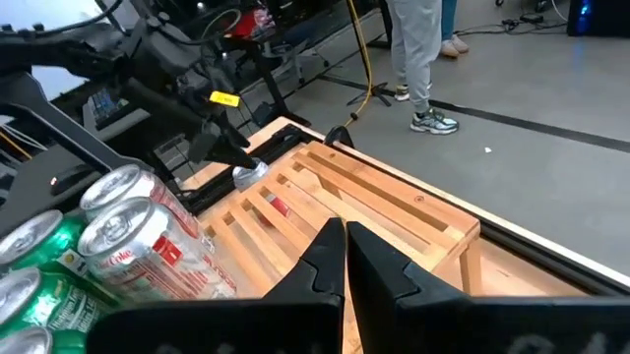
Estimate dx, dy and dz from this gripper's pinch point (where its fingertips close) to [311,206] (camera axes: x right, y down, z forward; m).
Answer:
(-0.021, 0.014, 0.243)

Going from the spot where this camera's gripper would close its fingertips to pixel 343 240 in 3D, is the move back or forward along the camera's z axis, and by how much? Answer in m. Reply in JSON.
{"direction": "back", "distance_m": 0.024}

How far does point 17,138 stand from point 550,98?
11.488ft

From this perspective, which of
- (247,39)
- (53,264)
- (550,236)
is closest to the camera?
(53,264)

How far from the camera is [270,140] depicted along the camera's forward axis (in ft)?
2.73

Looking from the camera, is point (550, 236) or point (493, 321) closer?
point (493, 321)

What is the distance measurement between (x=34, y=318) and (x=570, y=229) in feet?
5.25

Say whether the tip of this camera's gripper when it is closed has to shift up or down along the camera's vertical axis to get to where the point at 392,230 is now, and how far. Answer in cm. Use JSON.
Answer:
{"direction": "down", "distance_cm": 3.1}

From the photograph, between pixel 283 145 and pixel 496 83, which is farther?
pixel 496 83

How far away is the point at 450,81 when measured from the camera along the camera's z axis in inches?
95.57

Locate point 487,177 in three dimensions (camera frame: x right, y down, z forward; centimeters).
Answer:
(84.9, 0.5, 161.3)

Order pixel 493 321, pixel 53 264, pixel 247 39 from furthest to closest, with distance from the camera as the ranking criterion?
pixel 247 39 → pixel 53 264 → pixel 493 321

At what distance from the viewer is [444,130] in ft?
6.47

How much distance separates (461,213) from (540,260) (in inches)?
7.36

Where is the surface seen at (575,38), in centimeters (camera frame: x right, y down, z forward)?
(184.6, -100.2, 228.6)

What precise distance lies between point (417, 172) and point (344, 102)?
3.869 feet

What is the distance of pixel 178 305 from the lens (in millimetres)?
35

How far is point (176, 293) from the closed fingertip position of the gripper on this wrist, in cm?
18.1

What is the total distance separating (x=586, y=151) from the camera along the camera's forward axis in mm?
1520

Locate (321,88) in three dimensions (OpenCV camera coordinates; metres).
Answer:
(0.002, -0.881, 3.158)

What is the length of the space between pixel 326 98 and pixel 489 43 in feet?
4.79

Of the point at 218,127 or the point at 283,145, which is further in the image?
the point at 283,145

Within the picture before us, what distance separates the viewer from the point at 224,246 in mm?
353

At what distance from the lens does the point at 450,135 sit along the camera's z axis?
1.96m

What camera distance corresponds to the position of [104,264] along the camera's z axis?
0.20 metres

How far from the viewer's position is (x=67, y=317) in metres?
0.20

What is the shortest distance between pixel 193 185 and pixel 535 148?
5.476 ft
